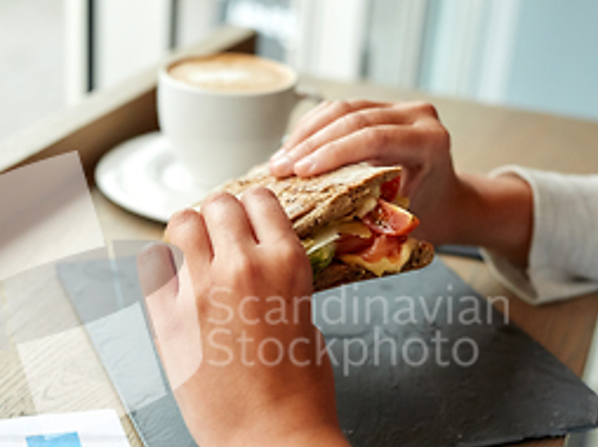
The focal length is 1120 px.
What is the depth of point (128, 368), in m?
0.605
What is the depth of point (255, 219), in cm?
55.7
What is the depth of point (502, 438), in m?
0.565
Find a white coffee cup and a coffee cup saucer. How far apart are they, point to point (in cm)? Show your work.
White coffee cup: at (224, 114), depth ≈ 75.5 cm
Coffee cup saucer: at (147, 177), depth ≈ 80.7 cm
Difference across the image ≈ 6.7 cm
Depth difference = 80.7 - 75.5 = 5.2 cm
Distance = sqrt(difference across the image^2 + depth difference^2) = sqrt(6.7^2 + 5.2^2) = 8.5 cm
